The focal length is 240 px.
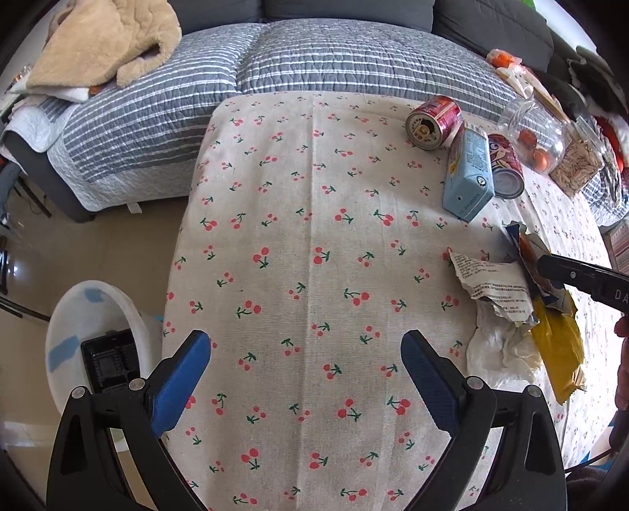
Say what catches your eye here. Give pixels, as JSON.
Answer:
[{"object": "bin", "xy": [94, 310]}]

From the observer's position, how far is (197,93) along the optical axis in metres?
0.278

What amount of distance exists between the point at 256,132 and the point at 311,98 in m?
0.096

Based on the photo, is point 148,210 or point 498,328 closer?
point 498,328

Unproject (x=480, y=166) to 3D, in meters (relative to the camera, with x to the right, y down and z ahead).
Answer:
(0.156, -0.089, 0.163)

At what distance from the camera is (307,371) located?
0.481 ft

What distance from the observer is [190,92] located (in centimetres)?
27.5

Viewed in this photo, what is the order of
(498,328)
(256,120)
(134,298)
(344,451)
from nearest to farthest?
(344,451) → (498,328) → (256,120) → (134,298)

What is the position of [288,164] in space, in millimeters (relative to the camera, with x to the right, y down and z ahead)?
(-18, -97, 220)

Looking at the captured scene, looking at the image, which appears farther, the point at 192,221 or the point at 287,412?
the point at 192,221

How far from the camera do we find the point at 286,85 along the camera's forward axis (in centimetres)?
28.7

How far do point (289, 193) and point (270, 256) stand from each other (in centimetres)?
6.2

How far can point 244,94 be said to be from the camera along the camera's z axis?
29.3cm

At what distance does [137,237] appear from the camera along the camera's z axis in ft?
1.801

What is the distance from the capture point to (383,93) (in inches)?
11.44

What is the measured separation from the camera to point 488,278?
0.142 m

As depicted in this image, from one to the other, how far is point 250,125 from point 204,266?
182 millimetres

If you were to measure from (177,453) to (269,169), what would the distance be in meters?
0.262
